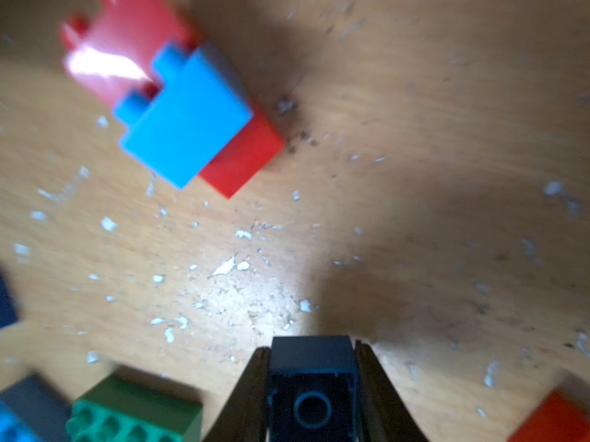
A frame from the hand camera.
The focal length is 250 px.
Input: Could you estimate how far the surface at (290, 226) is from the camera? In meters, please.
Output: 0.121 m
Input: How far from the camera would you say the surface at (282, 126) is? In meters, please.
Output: 0.117 m
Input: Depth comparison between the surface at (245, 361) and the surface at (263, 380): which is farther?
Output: the surface at (245, 361)
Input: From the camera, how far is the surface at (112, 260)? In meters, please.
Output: 0.145 m
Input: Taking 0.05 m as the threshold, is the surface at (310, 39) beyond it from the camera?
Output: yes
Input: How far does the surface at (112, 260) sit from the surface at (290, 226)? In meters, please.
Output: 0.106 m
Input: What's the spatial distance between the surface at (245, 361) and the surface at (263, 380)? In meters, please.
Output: 0.065 m
